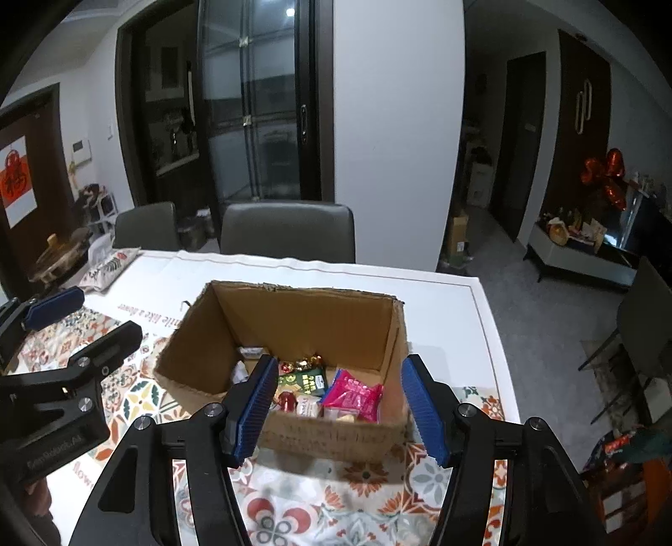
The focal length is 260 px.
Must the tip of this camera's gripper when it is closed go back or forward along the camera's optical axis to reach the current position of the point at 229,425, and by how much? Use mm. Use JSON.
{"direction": "back", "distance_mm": 58}

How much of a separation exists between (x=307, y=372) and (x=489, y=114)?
3.785m

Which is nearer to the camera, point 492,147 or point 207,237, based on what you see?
point 207,237

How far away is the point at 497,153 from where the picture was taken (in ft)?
8.143

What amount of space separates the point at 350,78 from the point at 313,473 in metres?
1.326

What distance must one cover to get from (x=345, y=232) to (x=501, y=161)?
117.35 inches

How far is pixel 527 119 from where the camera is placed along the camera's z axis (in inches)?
65.91

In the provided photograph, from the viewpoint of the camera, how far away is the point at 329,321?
310 millimetres

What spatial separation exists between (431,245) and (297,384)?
121.8 cm

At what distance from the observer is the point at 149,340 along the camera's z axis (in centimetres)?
40.5

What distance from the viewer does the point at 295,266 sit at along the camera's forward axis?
592 mm

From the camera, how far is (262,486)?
0.775ft

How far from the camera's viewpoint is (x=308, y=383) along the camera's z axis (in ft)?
1.109

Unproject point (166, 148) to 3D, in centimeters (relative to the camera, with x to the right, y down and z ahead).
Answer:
(-190.3, -154.4, 204.8)

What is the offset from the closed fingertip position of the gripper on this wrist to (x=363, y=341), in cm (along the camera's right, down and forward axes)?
(2.8, 2.9, 19.6)

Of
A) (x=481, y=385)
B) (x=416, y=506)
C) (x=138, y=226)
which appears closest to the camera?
(x=416, y=506)

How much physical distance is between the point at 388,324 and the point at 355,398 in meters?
0.102

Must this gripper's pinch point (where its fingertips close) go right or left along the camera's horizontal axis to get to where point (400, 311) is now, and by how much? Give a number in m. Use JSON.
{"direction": "right", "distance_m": 0.061}

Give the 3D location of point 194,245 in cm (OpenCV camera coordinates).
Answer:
(-132.9, -40.2, 208.3)

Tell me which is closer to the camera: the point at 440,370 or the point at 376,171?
the point at 440,370

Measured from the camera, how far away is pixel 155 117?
172.0 cm

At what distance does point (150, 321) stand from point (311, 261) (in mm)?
401

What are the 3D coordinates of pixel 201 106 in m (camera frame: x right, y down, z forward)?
(-0.826, -1.088, 1.092)

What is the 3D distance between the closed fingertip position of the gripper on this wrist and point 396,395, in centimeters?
11.6

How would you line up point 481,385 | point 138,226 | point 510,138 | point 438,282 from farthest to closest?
point 510,138 > point 138,226 > point 438,282 > point 481,385

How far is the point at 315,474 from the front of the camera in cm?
25.4

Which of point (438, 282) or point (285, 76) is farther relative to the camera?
point (285, 76)
